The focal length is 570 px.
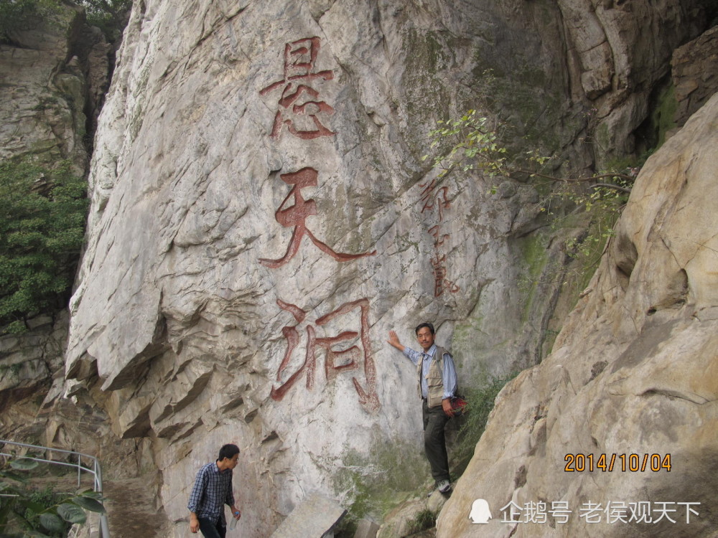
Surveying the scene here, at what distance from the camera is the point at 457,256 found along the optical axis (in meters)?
6.31

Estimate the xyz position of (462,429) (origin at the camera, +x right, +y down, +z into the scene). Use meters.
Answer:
(1.01, 1.56, 5.59)

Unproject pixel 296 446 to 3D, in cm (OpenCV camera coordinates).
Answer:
(-65, 187, 605)

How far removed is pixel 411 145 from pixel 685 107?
308 centimetres

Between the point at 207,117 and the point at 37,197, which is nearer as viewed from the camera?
the point at 207,117

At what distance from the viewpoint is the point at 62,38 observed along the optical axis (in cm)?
1515

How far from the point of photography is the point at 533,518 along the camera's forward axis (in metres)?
3.39

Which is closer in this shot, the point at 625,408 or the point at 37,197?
the point at 625,408

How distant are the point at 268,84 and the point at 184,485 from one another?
519 cm

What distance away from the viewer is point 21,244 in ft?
37.5

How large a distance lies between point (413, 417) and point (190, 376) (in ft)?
9.55

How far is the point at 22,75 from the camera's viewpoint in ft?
47.3

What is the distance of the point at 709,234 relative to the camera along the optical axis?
3176mm

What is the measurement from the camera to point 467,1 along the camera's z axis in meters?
6.95

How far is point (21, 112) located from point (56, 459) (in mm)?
8259

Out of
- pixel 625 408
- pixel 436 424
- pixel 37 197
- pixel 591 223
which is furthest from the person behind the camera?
pixel 37 197

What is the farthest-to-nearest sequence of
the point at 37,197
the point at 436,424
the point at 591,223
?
1. the point at 37,197
2. the point at 591,223
3. the point at 436,424

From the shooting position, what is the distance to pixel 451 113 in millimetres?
6598

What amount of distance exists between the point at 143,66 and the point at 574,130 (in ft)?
21.6

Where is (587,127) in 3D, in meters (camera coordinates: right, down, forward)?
(2.85, -1.76, 7.15)

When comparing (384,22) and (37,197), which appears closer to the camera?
(384,22)

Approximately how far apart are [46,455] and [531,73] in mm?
10552

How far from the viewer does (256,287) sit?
6410mm
